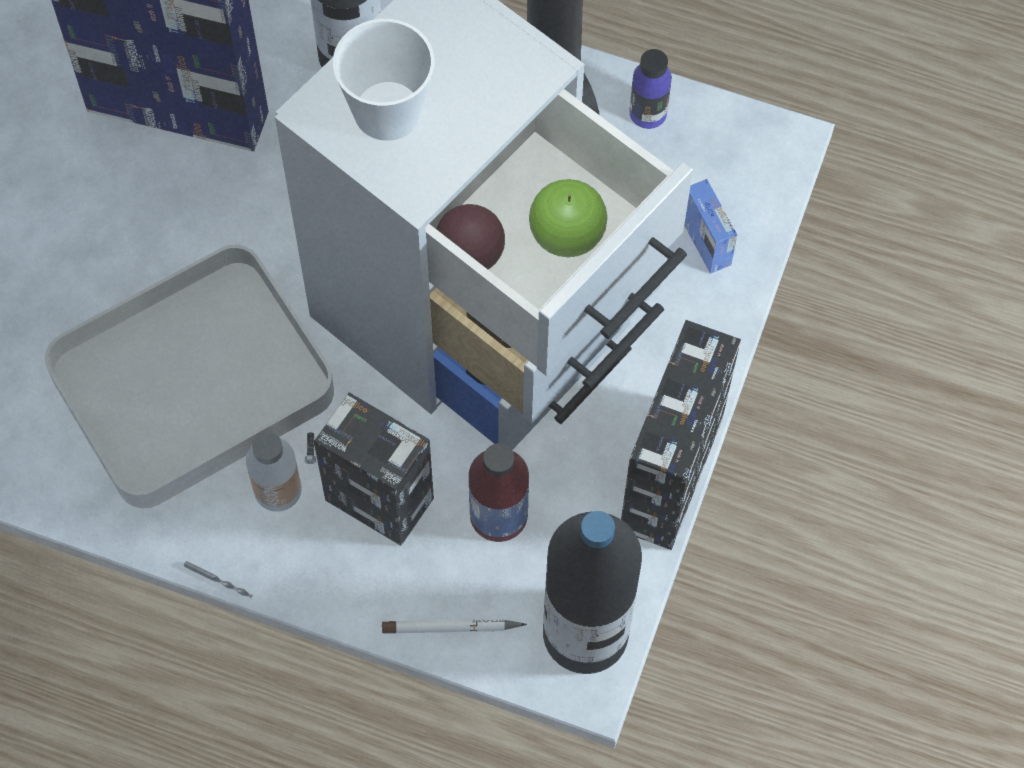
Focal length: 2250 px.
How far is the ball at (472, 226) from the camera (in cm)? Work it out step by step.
Physical span: about 6.1 cm
Endpoints: (451, 210), (502, 250)
Span in the image = sqrt((502 - 451)^2 + (250 - 210)^2) = 65 px
Distance from the camera = focal length * physical span / span in the image = 2250 * 6.1 / 65 = 211.2 cm
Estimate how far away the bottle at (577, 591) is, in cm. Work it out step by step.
Physical span: about 8.6 cm
Endpoints: (545, 589), (635, 595)
Span in the image = sqrt((635 - 545)^2 + (595 - 589)^2) = 90 px
Distance from the camera = focal length * physical span / span in the image = 2250 * 8.6 / 90 = 215.0 cm
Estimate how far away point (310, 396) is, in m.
2.40
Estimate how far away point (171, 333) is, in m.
2.43
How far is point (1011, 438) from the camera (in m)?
3.05
